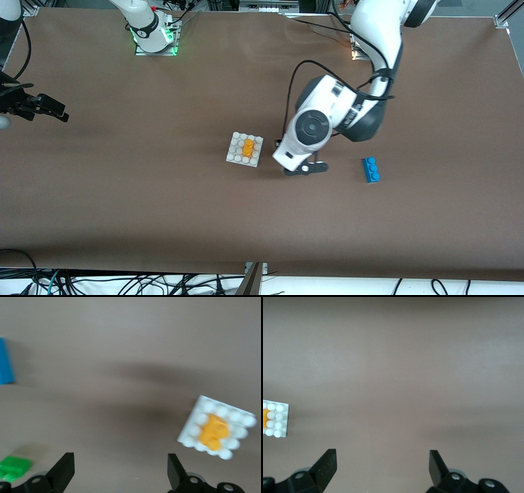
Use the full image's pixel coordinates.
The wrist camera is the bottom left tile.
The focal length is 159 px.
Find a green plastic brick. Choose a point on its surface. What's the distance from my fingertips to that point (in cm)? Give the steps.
Where the fingertips would meet: pixel (121, 456), depth ≈ 16.4 cm
Green plastic brick: pixel (13, 467), depth ≈ 41.0 cm
Ahead = object depth - fingertip depth = 41.0 - 16.4 = 24.6 cm
Right of the fingertips ≈ -30.0 cm
Down from the fingertips ≈ 12.2 cm
Distance = sqrt(ahead^2 + right^2 + down^2) = sqrt(24.6^2 + (-30.0)^2 + 12.2^2) = 40.7 cm
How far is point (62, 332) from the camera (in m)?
0.33
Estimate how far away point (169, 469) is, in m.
0.14
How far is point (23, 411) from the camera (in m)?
0.39
